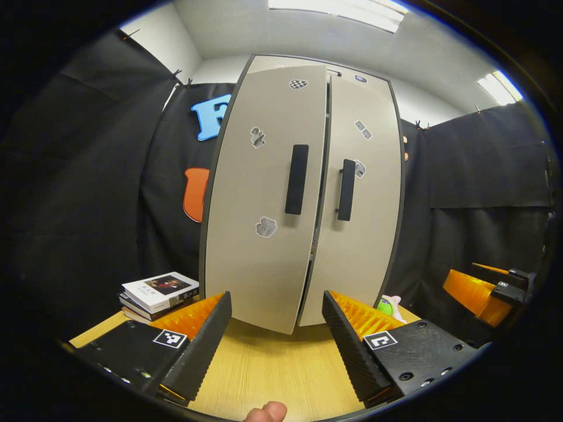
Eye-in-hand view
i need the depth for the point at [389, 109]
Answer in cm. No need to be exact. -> 42 centimetres
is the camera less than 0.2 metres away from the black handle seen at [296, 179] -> No
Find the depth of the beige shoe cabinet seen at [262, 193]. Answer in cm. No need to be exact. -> 37 centimetres
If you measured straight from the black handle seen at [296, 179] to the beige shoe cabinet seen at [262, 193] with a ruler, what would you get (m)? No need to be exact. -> 0.07 metres
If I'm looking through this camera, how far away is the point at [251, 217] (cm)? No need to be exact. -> 37 centimetres
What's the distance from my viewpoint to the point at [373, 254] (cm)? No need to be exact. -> 41 centimetres
